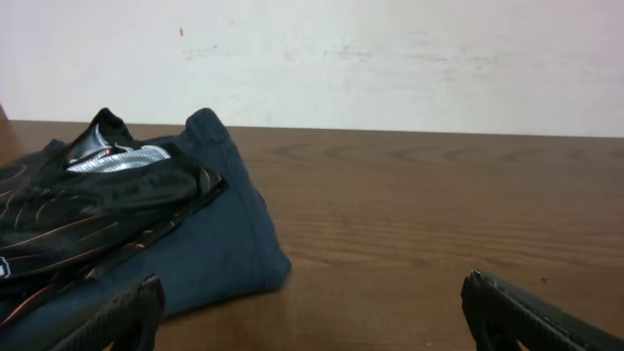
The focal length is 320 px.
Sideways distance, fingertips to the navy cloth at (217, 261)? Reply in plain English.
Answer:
To be in line with the navy cloth at (217, 261), the fingertips should slide 7.7 centimetres left.
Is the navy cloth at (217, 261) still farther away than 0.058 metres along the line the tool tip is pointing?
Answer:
yes
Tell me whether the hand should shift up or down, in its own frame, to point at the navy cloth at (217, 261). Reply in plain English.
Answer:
To aim directly at the navy cloth at (217, 261), the end effector must shift, in its own frame, down.
